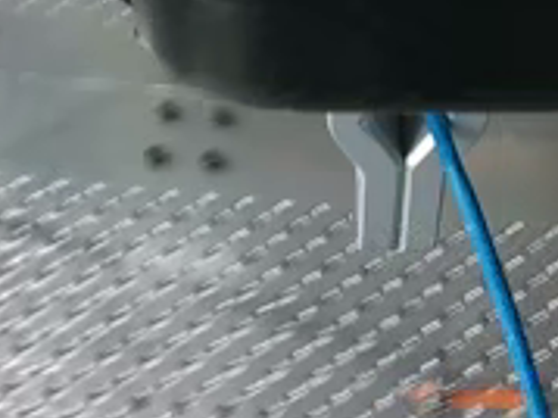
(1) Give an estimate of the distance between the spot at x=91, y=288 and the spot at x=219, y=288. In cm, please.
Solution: 6.4
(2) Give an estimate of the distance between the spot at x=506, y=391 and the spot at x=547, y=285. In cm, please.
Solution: 6.1
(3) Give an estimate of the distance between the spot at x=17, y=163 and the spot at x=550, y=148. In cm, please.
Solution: 28.9
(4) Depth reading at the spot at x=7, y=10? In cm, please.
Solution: 57.8
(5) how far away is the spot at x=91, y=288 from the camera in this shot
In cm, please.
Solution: 47.7
